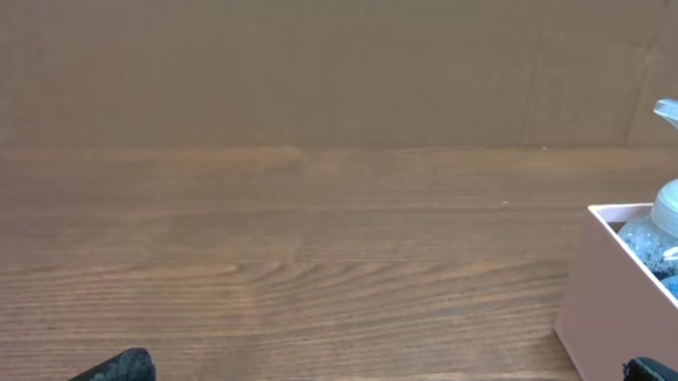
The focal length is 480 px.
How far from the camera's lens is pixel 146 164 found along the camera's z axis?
589 mm

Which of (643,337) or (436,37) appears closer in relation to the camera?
(643,337)

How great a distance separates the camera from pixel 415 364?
0.304 metres

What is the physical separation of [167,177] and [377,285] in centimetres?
29.9

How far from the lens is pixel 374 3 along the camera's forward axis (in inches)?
21.17

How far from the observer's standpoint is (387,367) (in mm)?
303

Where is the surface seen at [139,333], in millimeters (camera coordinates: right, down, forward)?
(-137, 100, 342)

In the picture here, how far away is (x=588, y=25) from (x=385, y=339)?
451mm

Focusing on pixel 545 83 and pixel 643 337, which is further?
pixel 545 83

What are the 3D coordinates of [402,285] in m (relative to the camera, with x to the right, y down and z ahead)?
(0.052, 0.076, 0.375)

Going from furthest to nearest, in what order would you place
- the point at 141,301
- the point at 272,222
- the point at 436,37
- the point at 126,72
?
the point at 126,72, the point at 436,37, the point at 272,222, the point at 141,301

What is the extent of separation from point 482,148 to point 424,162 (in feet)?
0.315

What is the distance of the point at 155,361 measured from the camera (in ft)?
1.044

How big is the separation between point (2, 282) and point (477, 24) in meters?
0.520

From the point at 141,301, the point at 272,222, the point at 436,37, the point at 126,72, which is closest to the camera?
the point at 141,301

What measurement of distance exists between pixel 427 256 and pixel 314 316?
0.383 feet

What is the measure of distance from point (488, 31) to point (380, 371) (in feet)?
1.368

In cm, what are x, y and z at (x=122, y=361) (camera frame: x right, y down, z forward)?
(-3.9, 3.1, 8.9)

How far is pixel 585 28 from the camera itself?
1.765 feet

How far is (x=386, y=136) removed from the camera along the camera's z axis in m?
0.614

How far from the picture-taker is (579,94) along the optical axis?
575 millimetres

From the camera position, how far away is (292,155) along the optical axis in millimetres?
603

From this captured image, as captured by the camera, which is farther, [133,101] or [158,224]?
[133,101]
